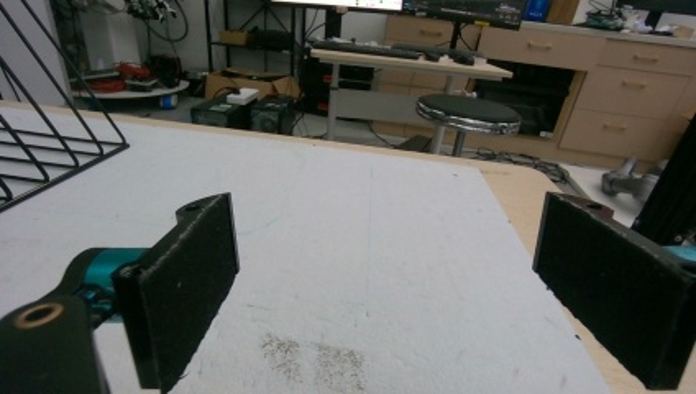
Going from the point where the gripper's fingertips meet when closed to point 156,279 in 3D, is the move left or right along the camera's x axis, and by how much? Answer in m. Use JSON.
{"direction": "left", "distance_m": 0.042}

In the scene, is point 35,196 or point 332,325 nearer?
point 332,325

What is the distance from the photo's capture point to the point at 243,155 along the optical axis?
0.38 metres

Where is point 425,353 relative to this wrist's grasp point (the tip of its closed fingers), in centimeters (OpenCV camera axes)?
(3.1, 7.4, 6.9)

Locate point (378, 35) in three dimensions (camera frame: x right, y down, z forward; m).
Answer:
(0.241, -1.292, 2.862)

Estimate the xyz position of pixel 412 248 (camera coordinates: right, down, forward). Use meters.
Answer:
(0.047, 0.039, 0.262)

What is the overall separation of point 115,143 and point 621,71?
2.72 metres

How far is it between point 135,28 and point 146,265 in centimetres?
346.3

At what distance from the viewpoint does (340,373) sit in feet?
0.55

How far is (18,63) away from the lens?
69.97 inches

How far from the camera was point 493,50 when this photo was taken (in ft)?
7.27

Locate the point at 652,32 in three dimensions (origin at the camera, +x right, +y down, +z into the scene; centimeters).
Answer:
(192.8, -104.0, 224.9)

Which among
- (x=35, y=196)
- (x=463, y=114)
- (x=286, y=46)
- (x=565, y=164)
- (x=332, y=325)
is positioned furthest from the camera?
(x=286, y=46)

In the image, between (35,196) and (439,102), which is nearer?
(35,196)

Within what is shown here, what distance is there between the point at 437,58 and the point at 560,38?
119.0 cm

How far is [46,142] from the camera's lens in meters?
0.36

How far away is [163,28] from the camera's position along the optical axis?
2998 mm

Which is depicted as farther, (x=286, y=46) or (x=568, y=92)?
(x=286, y=46)

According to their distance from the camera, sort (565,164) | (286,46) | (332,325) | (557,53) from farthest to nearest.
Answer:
1. (286,46)
2. (565,164)
3. (557,53)
4. (332,325)

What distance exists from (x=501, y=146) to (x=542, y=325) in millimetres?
2536

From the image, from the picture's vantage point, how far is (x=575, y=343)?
196 millimetres

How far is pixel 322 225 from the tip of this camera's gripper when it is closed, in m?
0.17

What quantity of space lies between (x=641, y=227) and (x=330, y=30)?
1.46 metres

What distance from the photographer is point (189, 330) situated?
0.07 meters

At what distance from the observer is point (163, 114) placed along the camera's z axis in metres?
2.55

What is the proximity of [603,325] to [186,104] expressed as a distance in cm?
315.2

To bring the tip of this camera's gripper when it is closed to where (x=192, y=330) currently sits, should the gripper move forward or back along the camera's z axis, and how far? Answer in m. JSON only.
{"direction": "back", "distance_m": 0.039}
